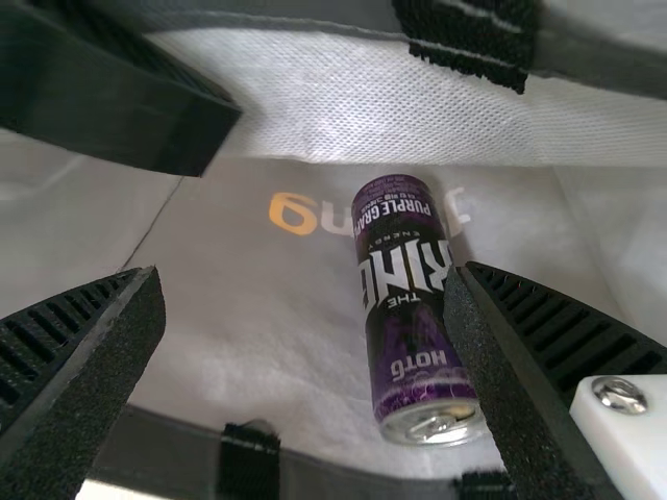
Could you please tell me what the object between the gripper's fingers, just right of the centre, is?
It is a purple and black drink can with white lettering.

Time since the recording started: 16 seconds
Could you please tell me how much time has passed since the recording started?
16 seconds have passed since the recording started.

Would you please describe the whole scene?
A close-up view looks down into a pale grey fabric-like container edged with black straps. Something cylindrical with printed lettering lies inside, and dark ridged gripper fingers reach in from both sides. Part of an orange and white printed logo shows on the grey material.

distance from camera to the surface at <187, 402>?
about 168 millimetres

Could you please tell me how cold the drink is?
I'm afraid the photo can't show the drink's temperature, so I can't tell.

